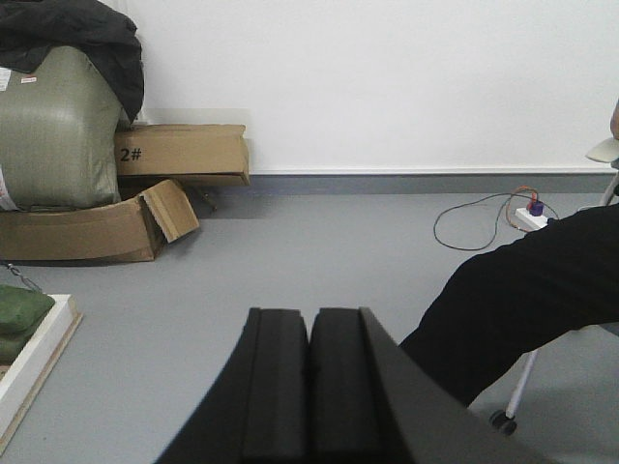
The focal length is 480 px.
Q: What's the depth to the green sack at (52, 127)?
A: Roughly 1.54 meters
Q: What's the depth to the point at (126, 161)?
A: Roughly 1.83 meters
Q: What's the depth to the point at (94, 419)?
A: Roughly 1.17 meters
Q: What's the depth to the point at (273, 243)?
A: Roughly 1.86 meters
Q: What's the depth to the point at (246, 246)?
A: Roughly 1.84 meters
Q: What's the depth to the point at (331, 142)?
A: Roughly 2.10 meters
